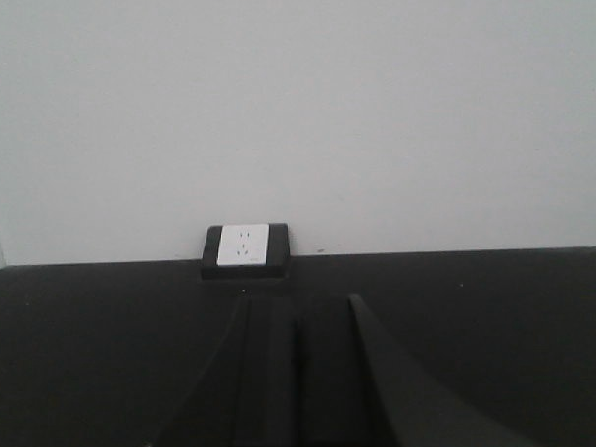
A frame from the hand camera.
What is the distance between the camera and the surface at <468, 342>? Report lengths in m. Roughly is fine. Leave out the unit. 0.60
Work out whether the surface at <405, 341> or the surface at <409, 76> is the more distant one. surface at <409, 76>
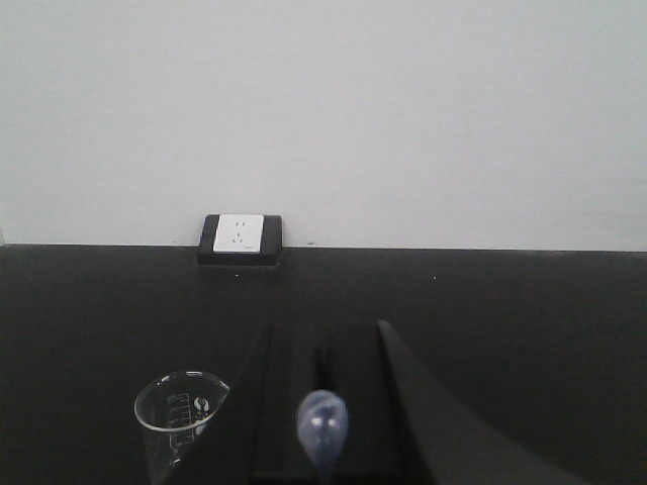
What is the distance between the camera and the surface at <359, 372>? Report lengths in m. Roughly is fine. Leave out the unit. 0.10
Work out whether the surface at <356, 471> or the surface at <433, 300> is the more distant one. surface at <433, 300>
